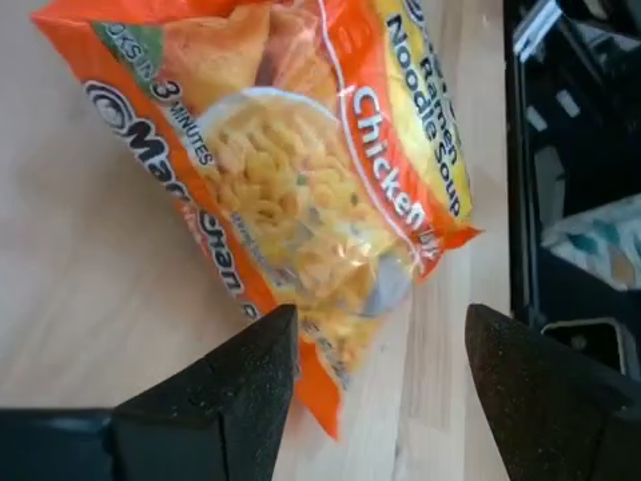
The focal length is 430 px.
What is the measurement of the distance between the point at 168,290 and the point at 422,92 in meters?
0.105

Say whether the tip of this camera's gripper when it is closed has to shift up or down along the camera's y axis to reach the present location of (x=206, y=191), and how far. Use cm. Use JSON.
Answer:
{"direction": "up", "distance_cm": 3.4}

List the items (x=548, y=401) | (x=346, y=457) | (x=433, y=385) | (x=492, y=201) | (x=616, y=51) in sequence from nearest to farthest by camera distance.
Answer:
(x=548, y=401), (x=346, y=457), (x=433, y=385), (x=492, y=201), (x=616, y=51)

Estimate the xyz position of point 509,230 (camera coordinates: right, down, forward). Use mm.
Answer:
(142, -8, 317)

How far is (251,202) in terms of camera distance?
0.410ft

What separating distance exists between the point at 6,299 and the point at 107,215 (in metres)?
0.036

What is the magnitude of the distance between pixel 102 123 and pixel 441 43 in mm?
270

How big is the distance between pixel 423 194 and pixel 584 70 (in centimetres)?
54.0

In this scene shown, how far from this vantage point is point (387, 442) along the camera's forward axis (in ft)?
0.613

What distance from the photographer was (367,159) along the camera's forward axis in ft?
0.430

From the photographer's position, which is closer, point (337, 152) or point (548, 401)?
point (548, 401)

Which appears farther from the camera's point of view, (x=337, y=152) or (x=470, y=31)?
(x=470, y=31)

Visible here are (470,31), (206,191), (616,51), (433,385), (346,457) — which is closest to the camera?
(206,191)

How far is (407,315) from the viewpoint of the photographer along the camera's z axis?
21.7 centimetres

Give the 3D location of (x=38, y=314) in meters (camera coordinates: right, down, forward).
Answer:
(-0.077, 0.020, 0.121)

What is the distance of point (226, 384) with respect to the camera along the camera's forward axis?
2.60 inches

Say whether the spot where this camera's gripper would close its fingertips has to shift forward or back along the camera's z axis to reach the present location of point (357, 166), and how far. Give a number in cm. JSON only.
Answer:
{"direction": "forward", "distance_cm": 2.1}

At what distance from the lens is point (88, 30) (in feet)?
0.338

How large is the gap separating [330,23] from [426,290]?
15.5cm

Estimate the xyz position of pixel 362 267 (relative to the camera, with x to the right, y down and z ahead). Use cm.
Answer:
(1.3, 0.9, 13.5)

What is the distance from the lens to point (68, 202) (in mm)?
133

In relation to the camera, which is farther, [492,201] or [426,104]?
[492,201]

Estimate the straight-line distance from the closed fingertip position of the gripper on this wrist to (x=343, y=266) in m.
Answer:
0.027

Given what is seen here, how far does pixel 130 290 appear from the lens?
13.7 cm

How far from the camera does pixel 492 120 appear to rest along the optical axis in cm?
34.9

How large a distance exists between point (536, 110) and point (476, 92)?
311 mm

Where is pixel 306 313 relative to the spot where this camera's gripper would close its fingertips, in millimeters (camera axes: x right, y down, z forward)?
(-19, 2, 23)
